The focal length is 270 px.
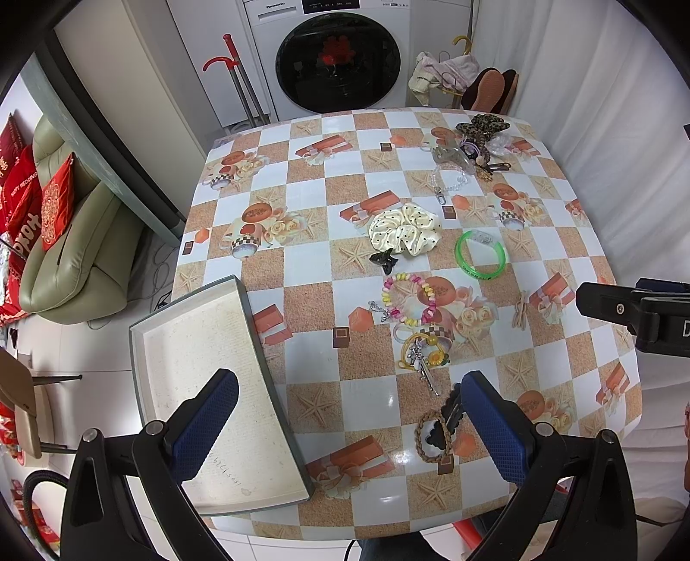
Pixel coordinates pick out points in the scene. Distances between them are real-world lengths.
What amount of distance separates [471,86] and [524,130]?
34.3 centimetres

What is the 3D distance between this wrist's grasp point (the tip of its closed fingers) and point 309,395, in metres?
0.198

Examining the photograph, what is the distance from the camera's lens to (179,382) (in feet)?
1.013

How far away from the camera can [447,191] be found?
394 mm

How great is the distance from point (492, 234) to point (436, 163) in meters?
0.168

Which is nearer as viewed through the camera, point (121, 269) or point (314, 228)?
point (314, 228)

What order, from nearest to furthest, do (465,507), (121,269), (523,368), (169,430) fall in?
1. (169,430)
2. (465,507)
3. (523,368)
4. (121,269)

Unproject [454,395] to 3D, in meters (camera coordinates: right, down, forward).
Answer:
(0.127, 0.119, 0.284)

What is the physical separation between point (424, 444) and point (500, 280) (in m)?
0.244

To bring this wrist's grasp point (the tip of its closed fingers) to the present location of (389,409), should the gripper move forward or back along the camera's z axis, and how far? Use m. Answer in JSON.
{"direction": "forward", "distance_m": 0.159}

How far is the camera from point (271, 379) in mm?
310

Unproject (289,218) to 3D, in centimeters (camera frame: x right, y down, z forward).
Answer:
(-9.1, -11.9, 39.6)

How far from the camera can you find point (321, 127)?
0.467 meters

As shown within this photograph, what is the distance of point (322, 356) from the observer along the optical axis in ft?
1.047

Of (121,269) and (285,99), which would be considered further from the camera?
(285,99)

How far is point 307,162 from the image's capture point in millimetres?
438

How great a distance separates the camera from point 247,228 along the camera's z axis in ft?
1.302

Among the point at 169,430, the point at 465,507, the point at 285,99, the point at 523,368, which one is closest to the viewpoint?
the point at 169,430

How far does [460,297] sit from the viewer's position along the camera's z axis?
1.088 ft

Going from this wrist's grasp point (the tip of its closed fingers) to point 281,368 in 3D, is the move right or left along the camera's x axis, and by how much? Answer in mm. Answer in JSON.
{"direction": "left", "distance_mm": 82}

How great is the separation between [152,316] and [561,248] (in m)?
0.673

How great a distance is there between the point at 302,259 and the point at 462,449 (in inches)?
13.00

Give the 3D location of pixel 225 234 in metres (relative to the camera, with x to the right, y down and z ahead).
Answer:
(-0.202, -0.100, 0.397)

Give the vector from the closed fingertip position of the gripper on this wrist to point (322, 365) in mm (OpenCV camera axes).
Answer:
(-31, 51, 184)

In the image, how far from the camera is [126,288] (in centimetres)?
84.1

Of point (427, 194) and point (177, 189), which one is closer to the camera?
point (427, 194)

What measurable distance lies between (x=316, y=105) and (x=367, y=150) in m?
0.739
